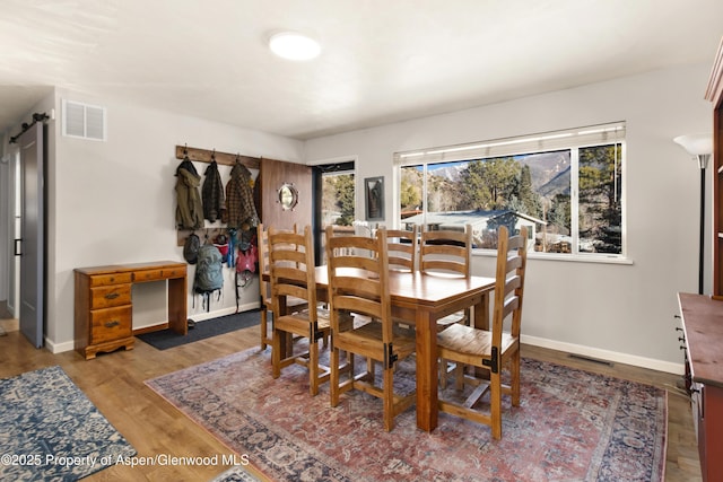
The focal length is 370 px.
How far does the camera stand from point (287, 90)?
3396 mm

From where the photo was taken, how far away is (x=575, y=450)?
190cm

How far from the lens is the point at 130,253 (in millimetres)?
3805

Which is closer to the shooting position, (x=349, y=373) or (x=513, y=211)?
(x=349, y=373)

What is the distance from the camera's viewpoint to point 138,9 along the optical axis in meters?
2.07

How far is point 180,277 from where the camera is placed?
3.79 m

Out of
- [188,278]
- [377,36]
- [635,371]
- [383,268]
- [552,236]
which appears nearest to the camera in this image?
[383,268]

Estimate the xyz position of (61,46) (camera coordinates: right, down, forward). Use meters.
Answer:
(-1.99, -1.29, 2.49)

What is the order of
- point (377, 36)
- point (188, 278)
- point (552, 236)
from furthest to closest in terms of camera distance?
point (188, 278) > point (552, 236) > point (377, 36)

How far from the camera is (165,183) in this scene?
406 centimetres

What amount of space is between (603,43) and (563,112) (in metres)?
0.91

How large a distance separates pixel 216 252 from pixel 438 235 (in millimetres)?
2612

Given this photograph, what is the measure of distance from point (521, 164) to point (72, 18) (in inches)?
142

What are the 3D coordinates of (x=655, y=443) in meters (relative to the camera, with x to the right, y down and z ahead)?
(1.54, 1.06, 1.96)

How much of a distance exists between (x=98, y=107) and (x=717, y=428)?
4613 mm

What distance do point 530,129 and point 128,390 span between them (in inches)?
154

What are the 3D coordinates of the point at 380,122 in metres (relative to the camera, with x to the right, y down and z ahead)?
(0.22, -1.42, 4.49)

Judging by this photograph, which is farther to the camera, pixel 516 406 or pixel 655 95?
pixel 655 95

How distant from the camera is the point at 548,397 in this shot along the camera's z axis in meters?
2.45

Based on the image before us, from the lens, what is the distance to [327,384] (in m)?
2.67

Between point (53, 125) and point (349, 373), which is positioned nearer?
point (349, 373)

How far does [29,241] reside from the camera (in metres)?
3.57

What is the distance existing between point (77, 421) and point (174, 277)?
1.72 metres
